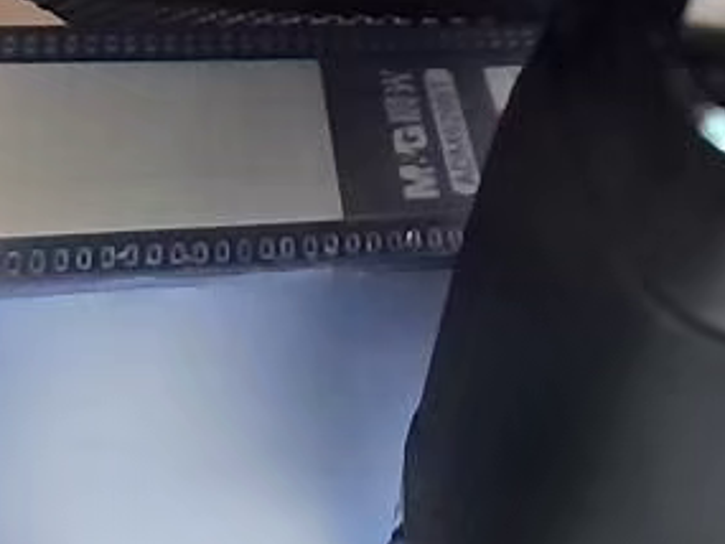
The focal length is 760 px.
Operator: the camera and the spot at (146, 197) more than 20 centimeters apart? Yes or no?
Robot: no
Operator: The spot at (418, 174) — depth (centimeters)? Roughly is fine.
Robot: 9 centimeters
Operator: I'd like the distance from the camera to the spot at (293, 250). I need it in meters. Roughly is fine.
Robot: 0.08 meters
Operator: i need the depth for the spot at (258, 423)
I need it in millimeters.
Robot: 102 millimeters
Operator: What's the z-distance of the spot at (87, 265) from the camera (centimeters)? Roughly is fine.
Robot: 8 centimeters
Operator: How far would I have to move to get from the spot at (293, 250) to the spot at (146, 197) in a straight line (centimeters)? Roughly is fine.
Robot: 2 centimeters
